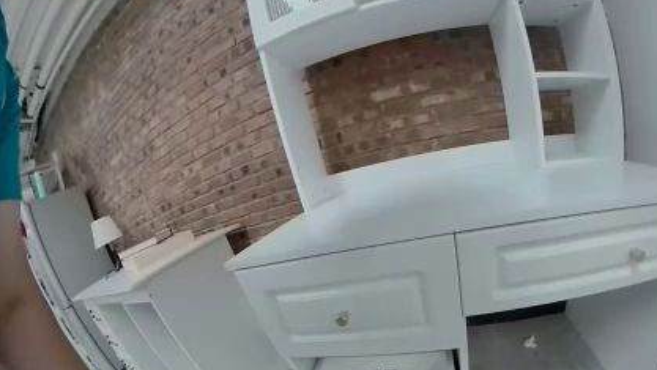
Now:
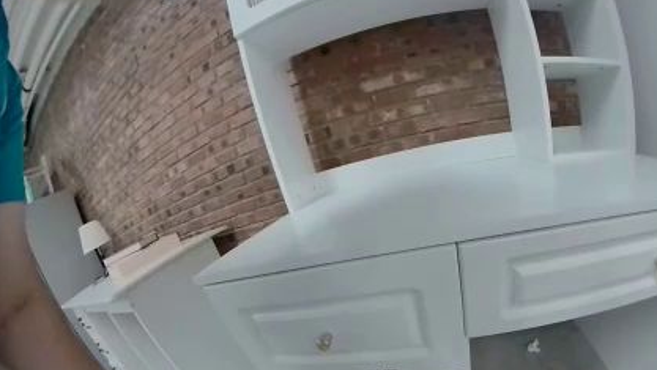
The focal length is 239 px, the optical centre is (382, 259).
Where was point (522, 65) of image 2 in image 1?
[518, 78]
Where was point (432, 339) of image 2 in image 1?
[434, 317]
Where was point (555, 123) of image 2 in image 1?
[549, 132]
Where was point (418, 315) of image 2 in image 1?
[422, 295]
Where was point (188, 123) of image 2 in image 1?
[204, 125]
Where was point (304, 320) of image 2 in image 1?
[325, 300]
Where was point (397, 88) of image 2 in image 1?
[404, 99]
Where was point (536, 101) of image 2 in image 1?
[530, 112]
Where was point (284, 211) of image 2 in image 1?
[298, 210]
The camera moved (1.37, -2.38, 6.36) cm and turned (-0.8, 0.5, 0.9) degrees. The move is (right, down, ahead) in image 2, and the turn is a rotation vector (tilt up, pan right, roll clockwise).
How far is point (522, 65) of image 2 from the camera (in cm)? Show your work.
In image 1: (518, 78)
Lens distortion: too large to triangulate
Depth ≈ 47.7 cm
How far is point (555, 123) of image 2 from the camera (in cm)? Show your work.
In image 1: (549, 132)
Lens distortion: too large to triangulate
Depth ≈ 69.8 cm
